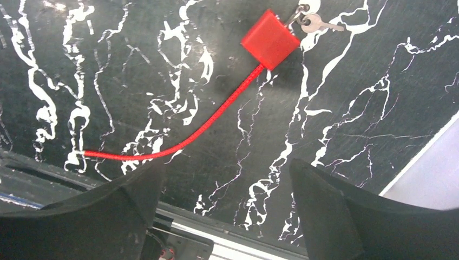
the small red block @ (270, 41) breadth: 3.3 cm.
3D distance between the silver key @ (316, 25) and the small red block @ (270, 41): 3.9 cm.
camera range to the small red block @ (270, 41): 17.2 cm.
